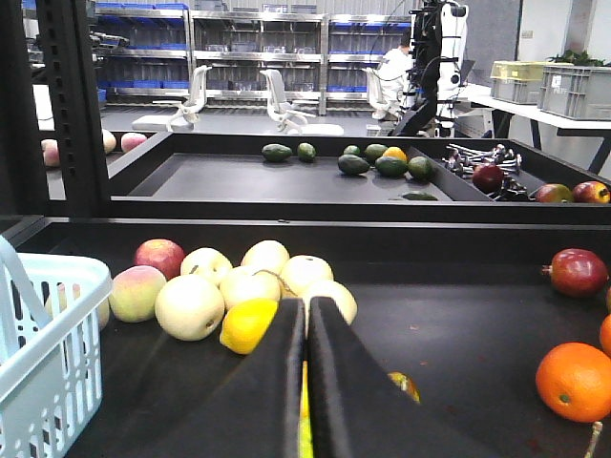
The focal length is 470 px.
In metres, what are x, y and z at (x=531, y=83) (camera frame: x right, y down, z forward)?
(1.244, -0.719, 2.594)

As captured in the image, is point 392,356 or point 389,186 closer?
point 392,356

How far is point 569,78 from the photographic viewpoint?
2165mm

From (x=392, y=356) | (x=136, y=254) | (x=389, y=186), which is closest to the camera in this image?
(x=392, y=356)

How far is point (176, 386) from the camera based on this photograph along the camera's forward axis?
53.1 centimetres

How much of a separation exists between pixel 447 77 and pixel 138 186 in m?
1.669

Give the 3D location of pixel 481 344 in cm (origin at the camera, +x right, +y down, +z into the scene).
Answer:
(23.1, 17.0, 61.7)

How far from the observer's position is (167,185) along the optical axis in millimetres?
1219

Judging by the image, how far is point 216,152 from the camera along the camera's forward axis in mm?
1591

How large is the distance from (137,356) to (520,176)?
47.72 inches

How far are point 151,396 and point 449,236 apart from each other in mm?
549

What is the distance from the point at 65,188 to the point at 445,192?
2.901ft

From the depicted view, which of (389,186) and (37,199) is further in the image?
(389,186)

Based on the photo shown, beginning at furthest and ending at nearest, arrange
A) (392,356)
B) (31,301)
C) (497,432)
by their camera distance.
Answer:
(392,356) → (497,432) → (31,301)

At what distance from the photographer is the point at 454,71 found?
225.2cm

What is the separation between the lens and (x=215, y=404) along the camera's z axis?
7.1 cm

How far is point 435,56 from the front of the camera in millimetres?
2332

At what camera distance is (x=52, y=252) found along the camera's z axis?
79.5 centimetres

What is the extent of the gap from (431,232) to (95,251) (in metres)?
0.588

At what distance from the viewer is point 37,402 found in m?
0.375

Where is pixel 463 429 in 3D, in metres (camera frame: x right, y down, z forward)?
(0.161, 0.217, 0.478)

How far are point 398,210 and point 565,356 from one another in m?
0.469

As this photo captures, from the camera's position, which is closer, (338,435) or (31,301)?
(338,435)
